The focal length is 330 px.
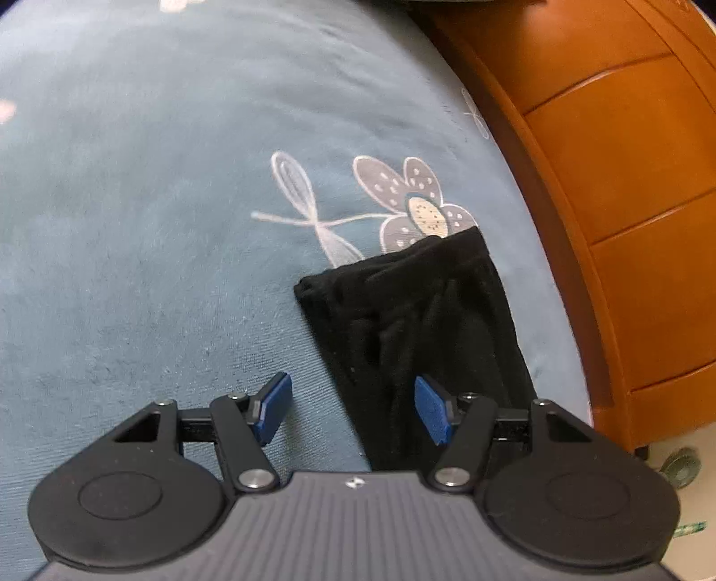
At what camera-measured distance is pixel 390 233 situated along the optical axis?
0.884ft

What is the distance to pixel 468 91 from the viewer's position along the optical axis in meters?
0.549

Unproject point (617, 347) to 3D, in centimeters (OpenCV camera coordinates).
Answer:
(46.3, 8.0, 44.7)

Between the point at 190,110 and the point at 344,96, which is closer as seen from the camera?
the point at 190,110

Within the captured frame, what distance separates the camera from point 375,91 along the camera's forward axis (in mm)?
335

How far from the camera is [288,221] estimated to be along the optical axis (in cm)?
21.0

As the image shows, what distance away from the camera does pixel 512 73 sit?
487 mm

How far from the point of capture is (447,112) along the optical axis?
0.442 metres

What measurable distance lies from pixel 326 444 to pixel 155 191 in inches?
6.89

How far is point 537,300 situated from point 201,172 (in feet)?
1.421

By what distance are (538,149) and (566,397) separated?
429 millimetres

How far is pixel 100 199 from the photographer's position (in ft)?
0.446

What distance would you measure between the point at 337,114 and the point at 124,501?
0.318 m

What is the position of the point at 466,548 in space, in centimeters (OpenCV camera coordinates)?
(2.0, 4.4, 4.5)

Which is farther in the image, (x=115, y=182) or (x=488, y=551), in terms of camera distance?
(x=115, y=182)

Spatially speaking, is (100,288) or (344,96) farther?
(344,96)

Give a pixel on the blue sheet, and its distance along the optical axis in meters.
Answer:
[134,223], 0.147 meters

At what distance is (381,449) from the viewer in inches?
6.86
